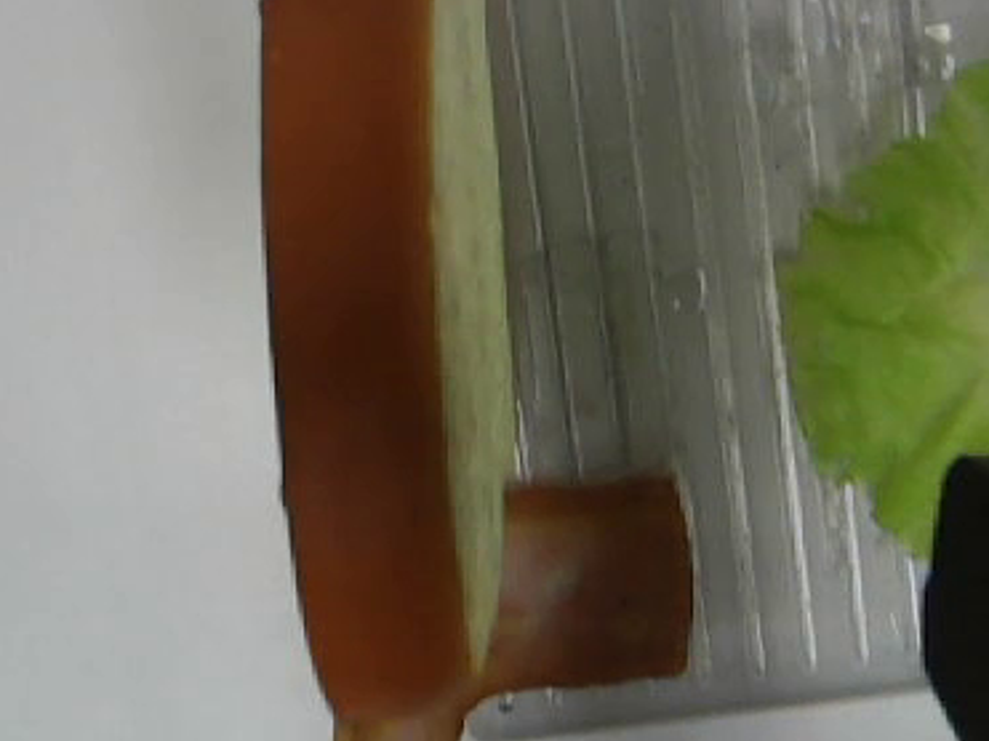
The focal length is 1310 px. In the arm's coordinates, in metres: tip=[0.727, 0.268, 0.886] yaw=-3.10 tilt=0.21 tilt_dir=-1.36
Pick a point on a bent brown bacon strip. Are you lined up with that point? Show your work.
Bent brown bacon strip: pixel (593, 611)
Where the gripper would land: (409, 503)
Error right in the image ≈ 0.038 m
Error up in the image ≈ -0.077 m
Image right, in the arm's axes = (cos(yaw), sin(yaw)) = (cos(-3.10), sin(-3.10)) = (-0.999, -0.042)
Image up, in the arm's axes = (-sin(yaw), cos(yaw)) = (0.042, -0.999)
Move = error right · image right + error up · image up = 0.038 · (-0.999, -0.042) + (-0.077) · (0.042, -0.999) = (-0.041, 0.075) m
Target = tip + move = (0.727, 0.268) + (-0.041, 0.075) = (0.686, 0.343) m
Distance to move = √((-0.041)² + 0.075²) = 0.085 m
Lined up (within 0.02 m)? 0.085 ≥ 0.02, so no
